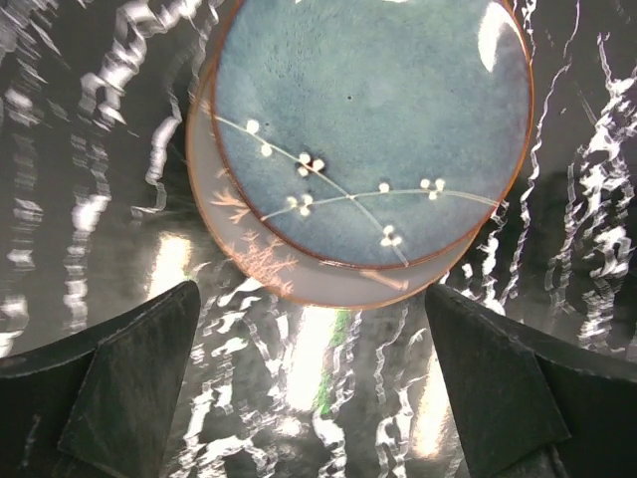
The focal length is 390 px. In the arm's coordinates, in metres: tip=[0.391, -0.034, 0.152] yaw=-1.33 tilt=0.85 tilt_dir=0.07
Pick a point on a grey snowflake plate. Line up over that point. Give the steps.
Grey snowflake plate: at (291, 273)
Where the gripper would land: (284, 265)
Gap right in the picture: about 0.005 m
Gap up in the picture: about -0.005 m
Picture right, in the arm's axes = (cos(yaw), sin(yaw)) = (cos(-1.33), sin(-1.33)) = (0.238, -0.971)
Picture up, in the arm's axes = (-sin(yaw), cos(yaw)) = (0.971, 0.238)
Move = gap right * picture right + gap up * picture up = 0.005 * (0.238, -0.971) + (-0.005) * (0.971, 0.238) = (-0.004, -0.006) m
Goal = tip + move = (0.391, -0.034) + (-0.004, -0.006) = (0.387, -0.040) m
Distance to move = sqrt((-0.004)^2 + (-0.006)^2) = 0.007 m
Lined up already (within 0.02 m)? 0.007 < 0.02, so yes
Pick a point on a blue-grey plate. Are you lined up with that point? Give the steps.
Blue-grey plate: at (372, 119)
Where the gripper would land: (284, 265)
Gap right in the picture: about 0.059 m
Gap up in the picture: about 0.100 m
Picture right, in the arm's axes = (cos(yaw), sin(yaw)) = (cos(-1.33), sin(-1.33)) = (0.238, -0.971)
Picture up, in the arm's axes = (-sin(yaw), cos(yaw)) = (0.971, 0.238)
Move = gap right * picture right + gap up * picture up = 0.059 * (0.238, -0.971) + 0.100 * (0.971, 0.238) = (0.111, -0.033) m
Goal = tip + move = (0.391, -0.034) + (0.111, -0.033) = (0.502, -0.067) m
Distance to move = sqrt(0.111^2 + (-0.033)^2) = 0.116 m
Lined up (within 0.02 m)? 0.116 >= 0.02, so no
